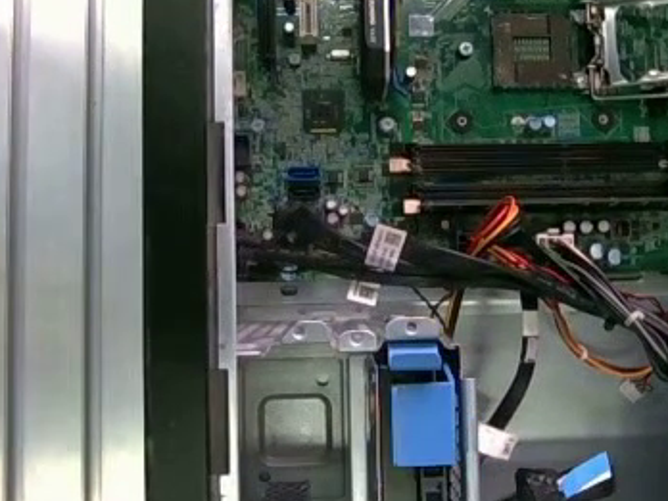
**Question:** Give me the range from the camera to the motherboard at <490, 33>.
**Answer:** 15.4 inches from the camera.

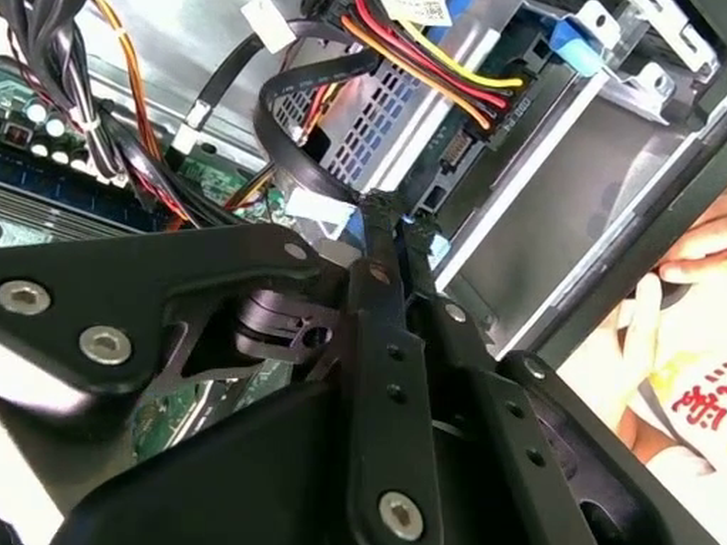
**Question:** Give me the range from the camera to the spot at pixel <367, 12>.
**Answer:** 6.5 inches from the camera.

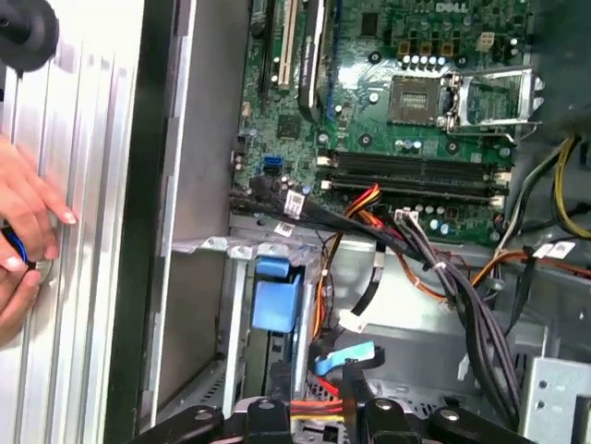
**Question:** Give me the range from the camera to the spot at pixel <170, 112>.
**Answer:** 7.8 inches from the camera.

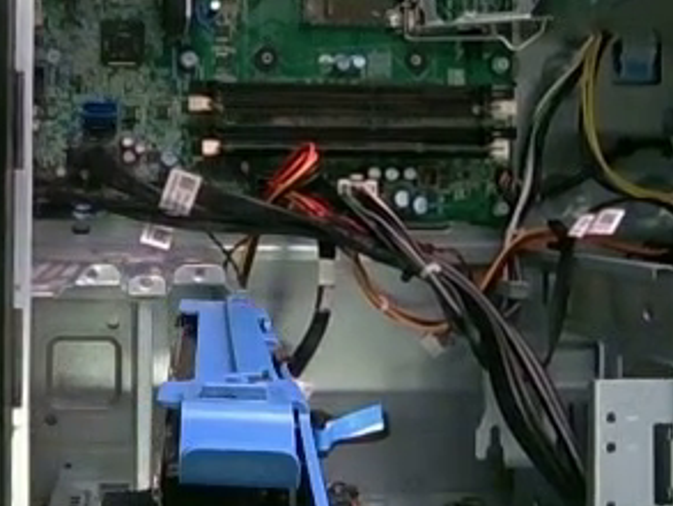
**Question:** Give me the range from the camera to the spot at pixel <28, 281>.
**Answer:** 11.2 inches from the camera.

